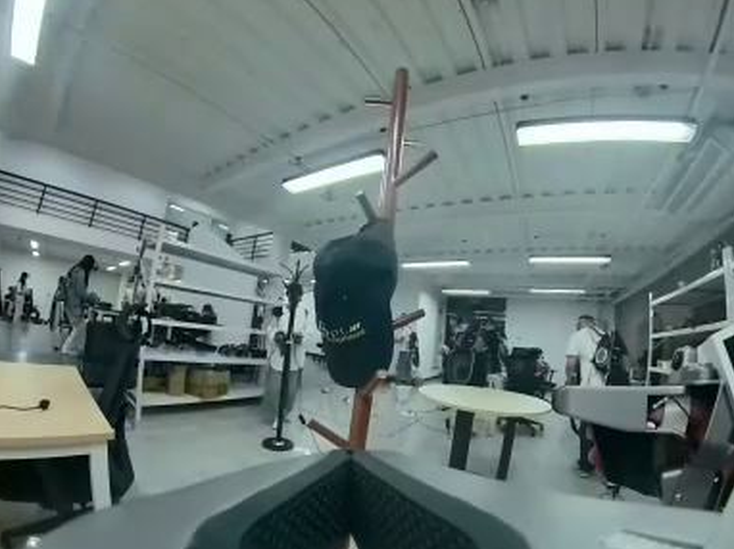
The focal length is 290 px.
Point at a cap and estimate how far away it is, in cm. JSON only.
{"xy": [356, 271], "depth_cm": 39.2}
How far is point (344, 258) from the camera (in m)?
0.39
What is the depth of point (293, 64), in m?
1.59
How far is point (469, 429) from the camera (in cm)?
211.1
